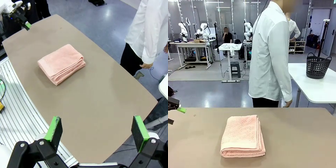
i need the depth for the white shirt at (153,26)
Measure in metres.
It's roughly 0.601 m from the lens.

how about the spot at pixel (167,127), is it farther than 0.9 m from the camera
Yes

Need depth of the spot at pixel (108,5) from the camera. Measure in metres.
2.905 m from the camera.

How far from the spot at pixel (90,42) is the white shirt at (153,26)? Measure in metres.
It comes to 0.472 m.

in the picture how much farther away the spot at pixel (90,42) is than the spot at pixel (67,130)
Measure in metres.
Around 0.298 m, I think.

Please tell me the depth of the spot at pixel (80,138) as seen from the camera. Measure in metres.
About 0.603 m from the camera.

